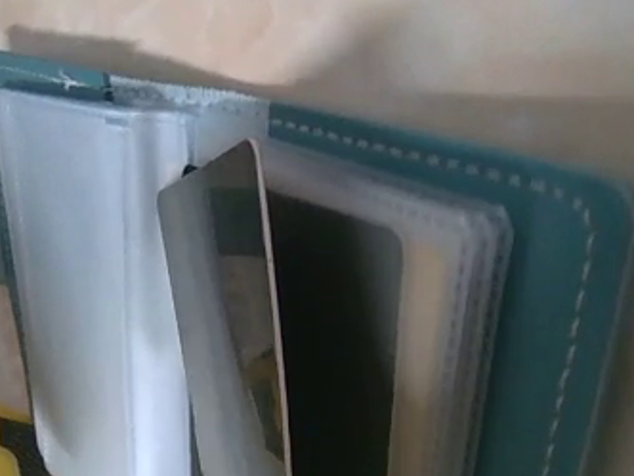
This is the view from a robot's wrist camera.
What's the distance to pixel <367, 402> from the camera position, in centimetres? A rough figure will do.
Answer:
10
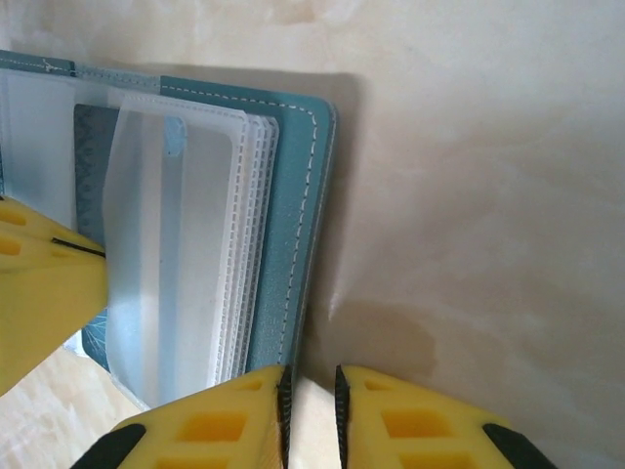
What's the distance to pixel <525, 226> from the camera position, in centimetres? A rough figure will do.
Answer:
7
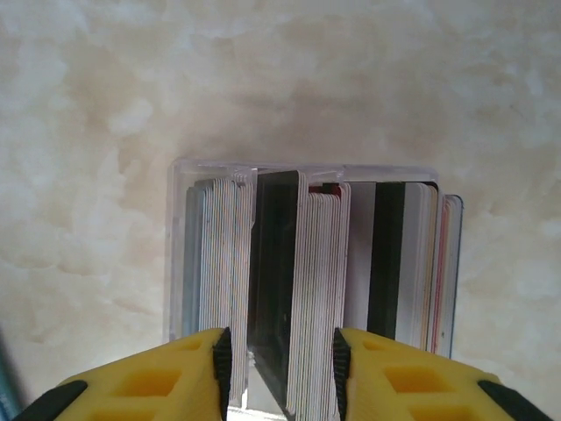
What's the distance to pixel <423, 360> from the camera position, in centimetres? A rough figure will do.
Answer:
7
